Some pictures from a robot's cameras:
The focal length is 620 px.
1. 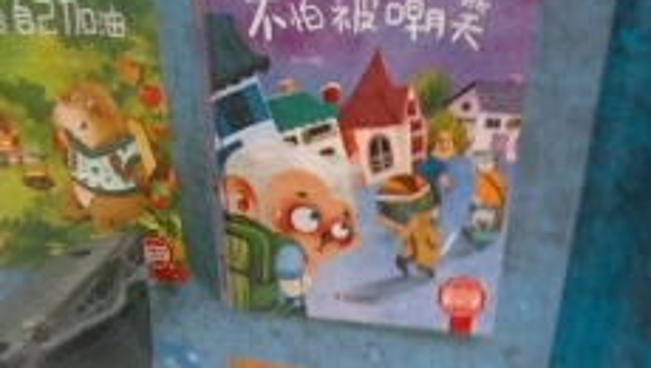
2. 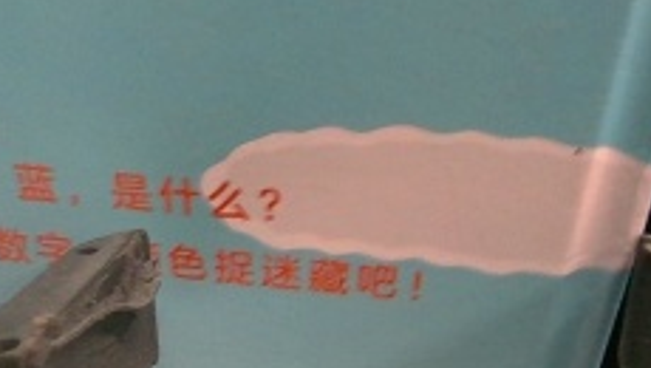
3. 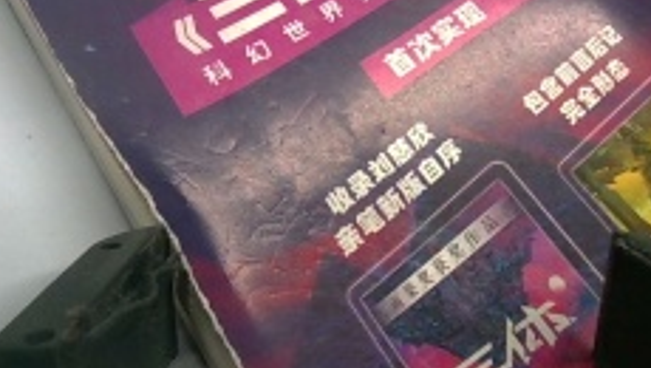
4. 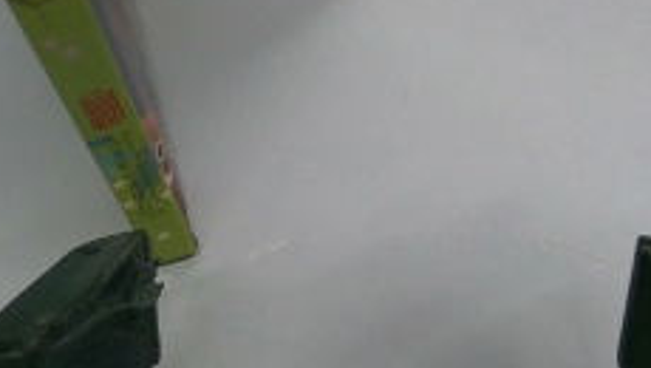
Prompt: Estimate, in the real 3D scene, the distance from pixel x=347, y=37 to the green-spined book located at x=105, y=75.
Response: ~9.9 centimeters

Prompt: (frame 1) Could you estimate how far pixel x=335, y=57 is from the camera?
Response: ~9.4 centimeters

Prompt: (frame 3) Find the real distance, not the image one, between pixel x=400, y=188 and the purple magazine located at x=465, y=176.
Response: ~1.3 centimeters

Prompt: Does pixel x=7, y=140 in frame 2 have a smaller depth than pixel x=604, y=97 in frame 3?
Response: Yes

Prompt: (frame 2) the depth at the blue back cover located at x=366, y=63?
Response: ~8.8 centimeters

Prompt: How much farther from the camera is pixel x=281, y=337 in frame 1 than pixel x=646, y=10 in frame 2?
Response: 3.1 centimeters

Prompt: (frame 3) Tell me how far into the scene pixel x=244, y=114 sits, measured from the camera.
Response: ~11.4 centimeters

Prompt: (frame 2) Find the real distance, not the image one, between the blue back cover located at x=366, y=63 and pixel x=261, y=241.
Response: ~3.2 centimeters

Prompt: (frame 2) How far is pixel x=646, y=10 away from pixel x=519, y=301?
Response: ~4.6 centimeters

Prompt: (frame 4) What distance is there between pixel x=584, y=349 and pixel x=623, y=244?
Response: ~2.8 centimeters

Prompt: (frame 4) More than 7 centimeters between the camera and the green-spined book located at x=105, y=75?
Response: Yes

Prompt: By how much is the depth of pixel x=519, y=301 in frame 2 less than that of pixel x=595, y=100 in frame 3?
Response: 2.7 centimeters

